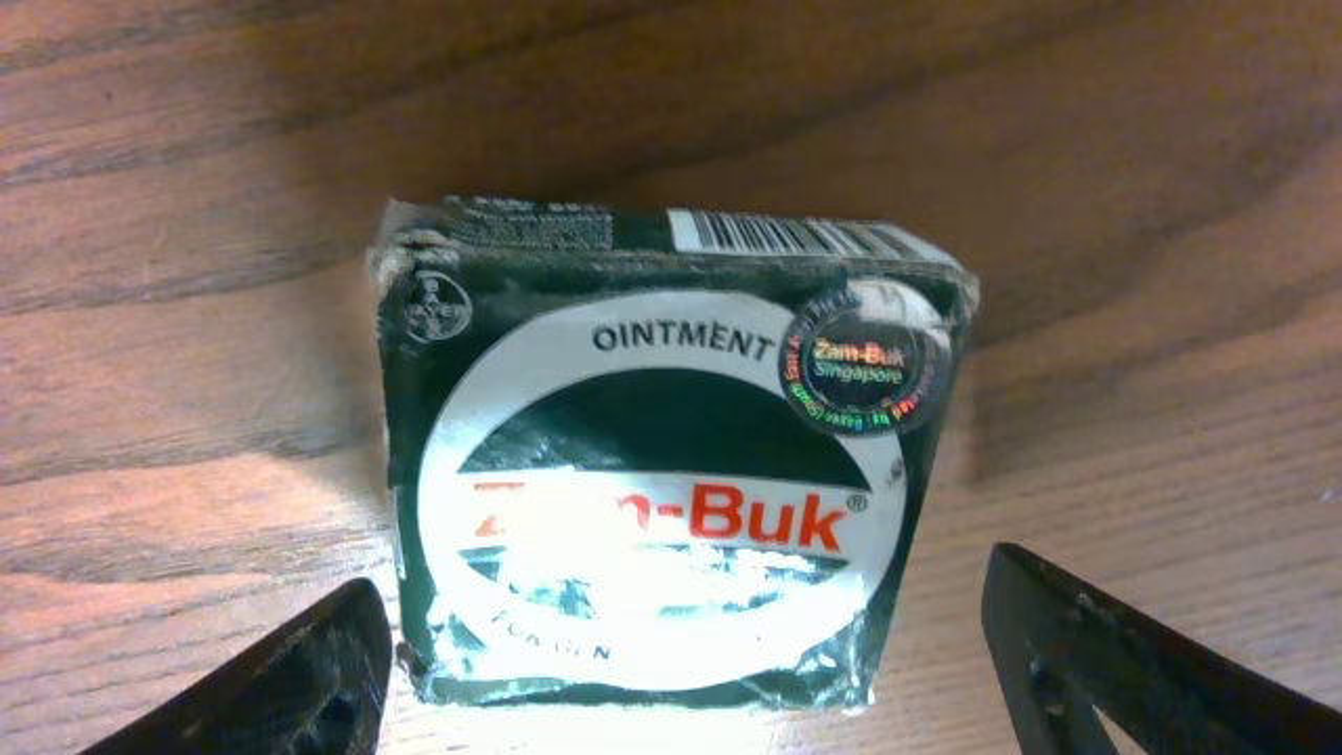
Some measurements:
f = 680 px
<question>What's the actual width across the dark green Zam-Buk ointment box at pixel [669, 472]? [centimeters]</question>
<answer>6.3 cm.</answer>
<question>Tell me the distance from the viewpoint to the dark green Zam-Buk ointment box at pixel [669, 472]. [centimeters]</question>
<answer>7.8 cm.</answer>
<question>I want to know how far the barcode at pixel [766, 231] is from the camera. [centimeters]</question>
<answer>8.0 cm.</answer>
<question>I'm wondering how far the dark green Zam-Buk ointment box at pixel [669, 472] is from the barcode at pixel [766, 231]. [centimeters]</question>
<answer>3.0 cm.</answer>
